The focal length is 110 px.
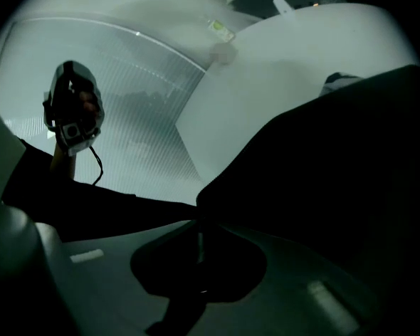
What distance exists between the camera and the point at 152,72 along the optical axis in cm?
43.0

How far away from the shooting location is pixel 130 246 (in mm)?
48

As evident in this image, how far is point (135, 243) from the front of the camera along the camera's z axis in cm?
5.2

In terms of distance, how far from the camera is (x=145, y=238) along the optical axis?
58 mm
